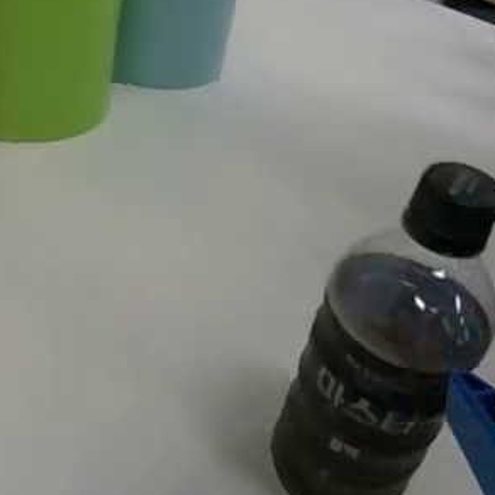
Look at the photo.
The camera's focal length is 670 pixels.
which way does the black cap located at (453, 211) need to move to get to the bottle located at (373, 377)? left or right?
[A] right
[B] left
[B] left
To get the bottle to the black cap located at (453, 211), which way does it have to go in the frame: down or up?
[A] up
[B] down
[A] up
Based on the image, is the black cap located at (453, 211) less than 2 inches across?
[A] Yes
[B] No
[A] Yes
